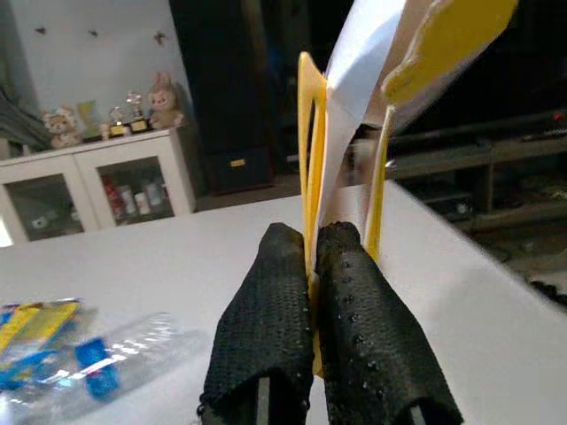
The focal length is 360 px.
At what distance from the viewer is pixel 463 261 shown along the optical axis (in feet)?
1.471

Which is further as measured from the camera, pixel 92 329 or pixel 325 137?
pixel 92 329

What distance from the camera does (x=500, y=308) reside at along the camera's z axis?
35.6 centimetres

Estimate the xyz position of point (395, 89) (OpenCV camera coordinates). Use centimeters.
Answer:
(2.7, -2.9, 8.8)

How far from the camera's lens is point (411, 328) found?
6.1cm

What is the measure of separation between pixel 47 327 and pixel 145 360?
161 millimetres

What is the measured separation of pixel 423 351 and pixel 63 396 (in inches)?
14.45

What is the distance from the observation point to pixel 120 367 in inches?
13.28

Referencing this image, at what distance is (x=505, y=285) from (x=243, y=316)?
41.6 centimetres

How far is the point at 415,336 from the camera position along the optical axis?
0.198 feet

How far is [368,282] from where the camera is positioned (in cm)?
6.9

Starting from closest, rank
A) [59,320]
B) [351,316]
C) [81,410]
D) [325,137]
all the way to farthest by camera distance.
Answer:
[351,316], [325,137], [81,410], [59,320]

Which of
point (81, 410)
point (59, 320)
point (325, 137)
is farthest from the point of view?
point (59, 320)

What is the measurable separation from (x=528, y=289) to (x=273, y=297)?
414mm

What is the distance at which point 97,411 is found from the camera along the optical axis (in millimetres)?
319

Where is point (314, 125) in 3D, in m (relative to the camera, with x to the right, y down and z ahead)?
(0.007, -0.021, 0.088)

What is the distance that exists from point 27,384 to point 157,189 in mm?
1153

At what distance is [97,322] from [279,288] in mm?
489

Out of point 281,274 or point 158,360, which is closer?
point 281,274

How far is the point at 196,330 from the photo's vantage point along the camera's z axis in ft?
1.345

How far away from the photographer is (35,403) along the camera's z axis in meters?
0.315

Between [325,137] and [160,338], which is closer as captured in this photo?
[325,137]

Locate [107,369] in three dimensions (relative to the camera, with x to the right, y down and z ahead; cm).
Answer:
(-16.5, 15.0, 32.8)
